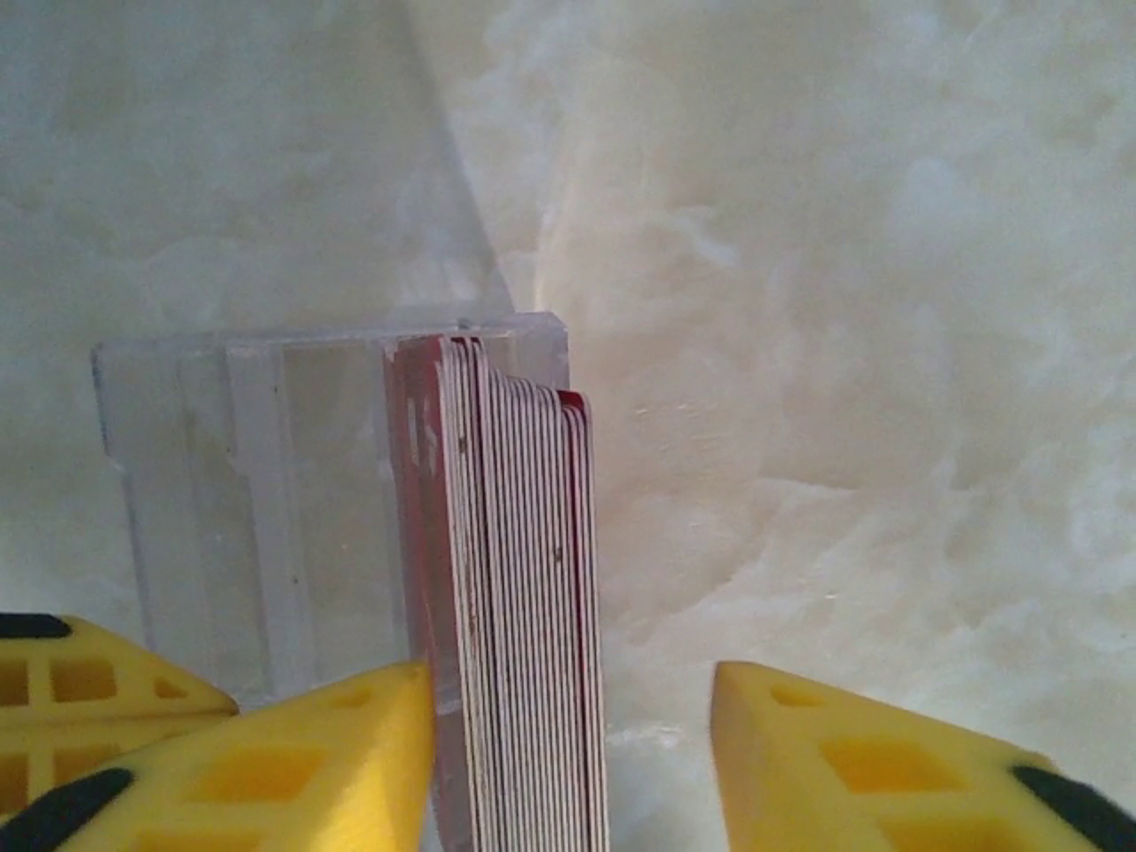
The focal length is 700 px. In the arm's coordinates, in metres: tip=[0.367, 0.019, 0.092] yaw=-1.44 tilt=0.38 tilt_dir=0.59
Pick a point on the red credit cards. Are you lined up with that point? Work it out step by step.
Red credit cards: at (515, 604)
Where the gripper would land: (578, 683)
Gap right in the image: about -0.008 m
Gap up in the image: about 0.011 m
Image right, in the arm's axes = (cos(yaw), sin(yaw)) = (cos(-1.44), sin(-1.44)) = (0.130, -0.991)
Image up, in the arm's axes = (-sin(yaw), cos(yaw)) = (0.991, 0.130)
Move = gap right * image right + gap up * image up = -0.008 * (0.130, -0.991) + 0.011 * (0.991, 0.130) = (0.010, 0.009) m
Goal = tip + move = (0.367, 0.019) + (0.010, 0.009) = (0.377, 0.028) m
Length of the move = sqrt(0.010^2 + 0.009^2) = 0.013 m
Lined up (within 0.02 m)? 0.013 < 0.02, so yes
